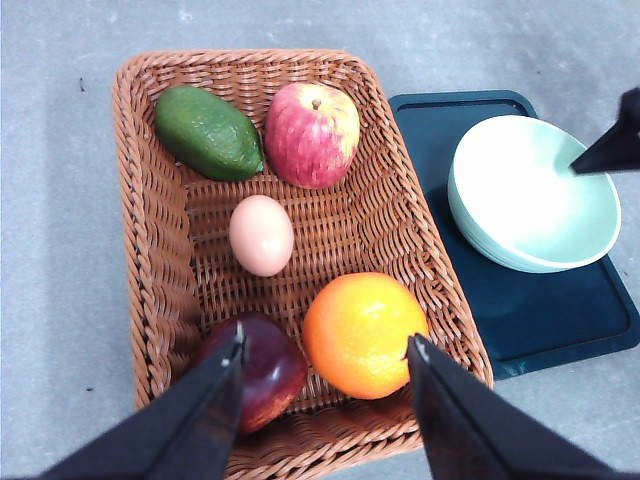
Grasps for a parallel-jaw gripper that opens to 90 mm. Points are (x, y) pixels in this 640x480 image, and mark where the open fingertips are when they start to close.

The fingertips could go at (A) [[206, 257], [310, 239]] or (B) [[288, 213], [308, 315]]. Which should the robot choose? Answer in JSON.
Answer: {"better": "A", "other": "slips"}

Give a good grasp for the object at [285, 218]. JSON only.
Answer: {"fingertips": [[213, 250], [302, 242]]}

